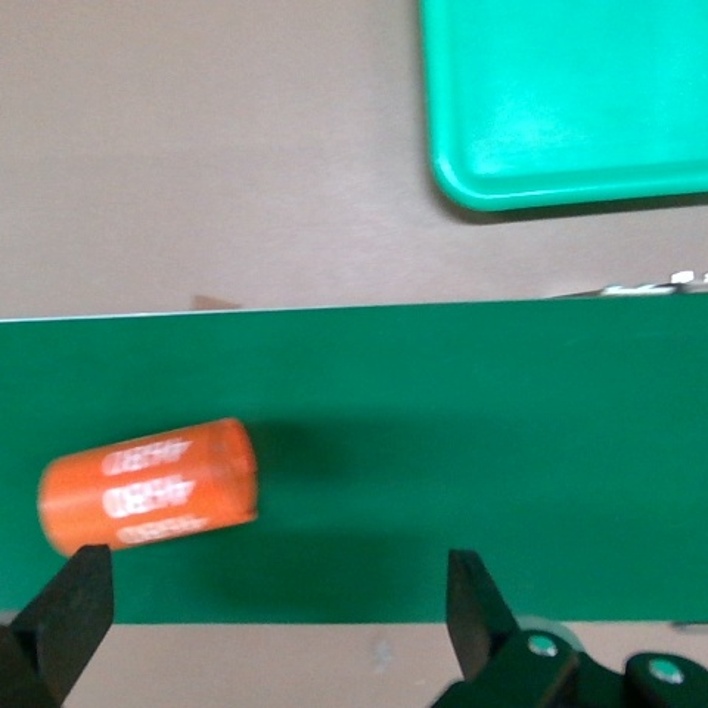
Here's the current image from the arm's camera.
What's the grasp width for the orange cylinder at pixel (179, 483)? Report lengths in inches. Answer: 1.6
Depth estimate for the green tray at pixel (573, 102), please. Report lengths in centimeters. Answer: 31.3
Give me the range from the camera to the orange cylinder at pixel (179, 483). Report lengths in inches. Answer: 8.6
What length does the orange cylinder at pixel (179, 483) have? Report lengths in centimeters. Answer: 9.0
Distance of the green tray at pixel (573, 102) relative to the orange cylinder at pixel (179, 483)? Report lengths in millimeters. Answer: 286
